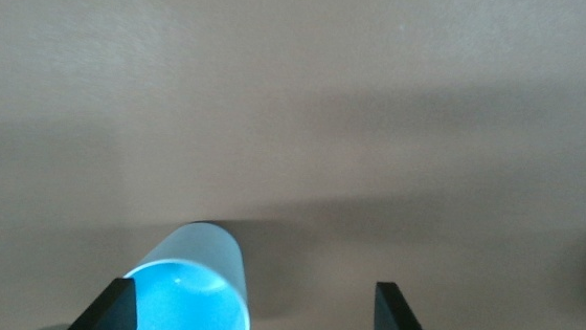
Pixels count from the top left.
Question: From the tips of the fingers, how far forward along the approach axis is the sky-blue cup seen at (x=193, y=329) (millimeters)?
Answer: 89 mm

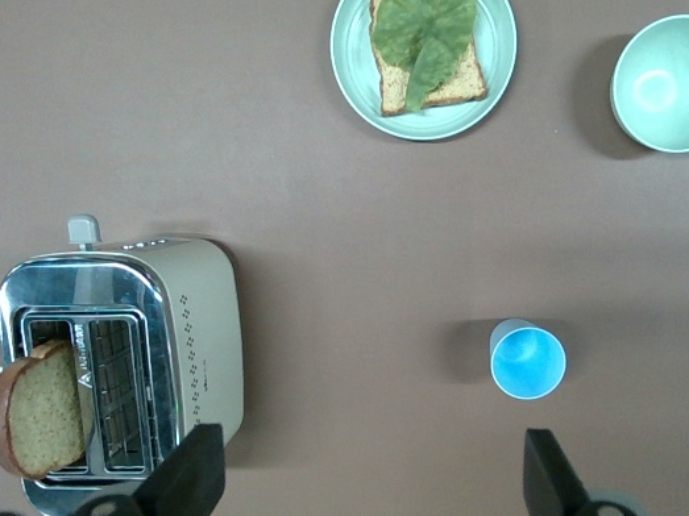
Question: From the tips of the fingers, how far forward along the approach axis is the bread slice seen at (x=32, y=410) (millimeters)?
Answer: 246 mm

